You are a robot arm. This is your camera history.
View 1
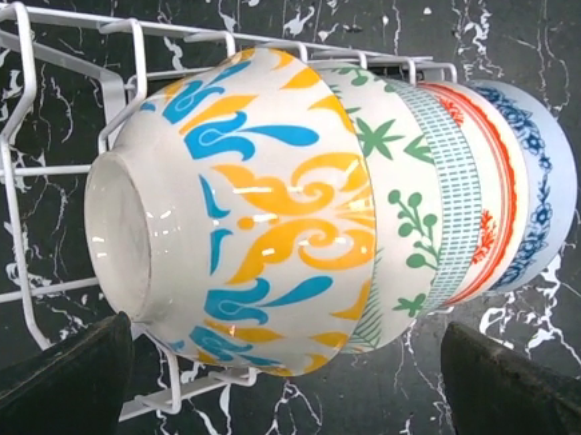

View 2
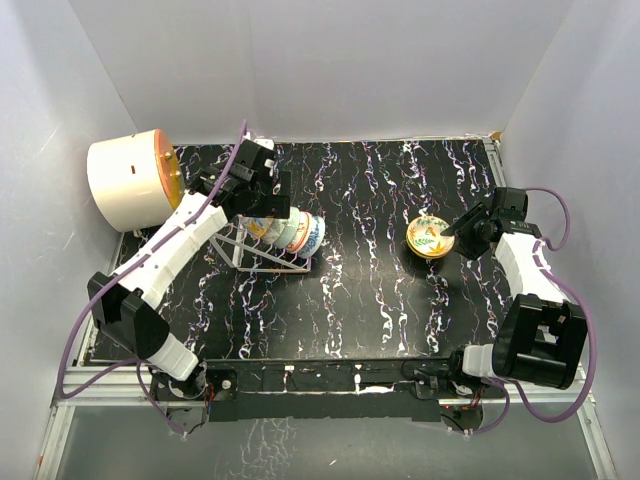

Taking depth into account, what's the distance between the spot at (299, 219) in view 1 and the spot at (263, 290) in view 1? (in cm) About 2.2 centimeters.
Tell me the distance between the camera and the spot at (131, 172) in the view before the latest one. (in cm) About 15.0 centimeters.
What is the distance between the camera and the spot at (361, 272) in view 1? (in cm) About 15.4 centimeters.
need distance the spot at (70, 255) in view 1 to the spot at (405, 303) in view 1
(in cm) About 25.1 centimeters.
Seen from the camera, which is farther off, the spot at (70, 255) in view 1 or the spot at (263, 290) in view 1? The spot at (70, 255) in view 1.
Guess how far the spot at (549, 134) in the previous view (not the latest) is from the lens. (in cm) About 24.5 centimeters.
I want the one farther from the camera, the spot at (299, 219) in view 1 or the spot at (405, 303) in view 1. The spot at (405, 303) in view 1.
